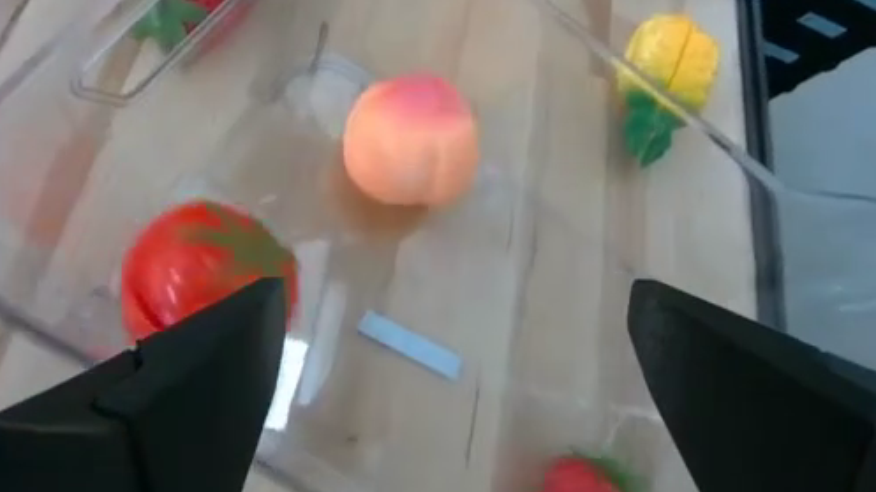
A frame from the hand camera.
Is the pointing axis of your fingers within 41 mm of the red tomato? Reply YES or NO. NO
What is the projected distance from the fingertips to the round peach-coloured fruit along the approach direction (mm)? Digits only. 105
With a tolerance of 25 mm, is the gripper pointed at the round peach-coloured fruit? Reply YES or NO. YES
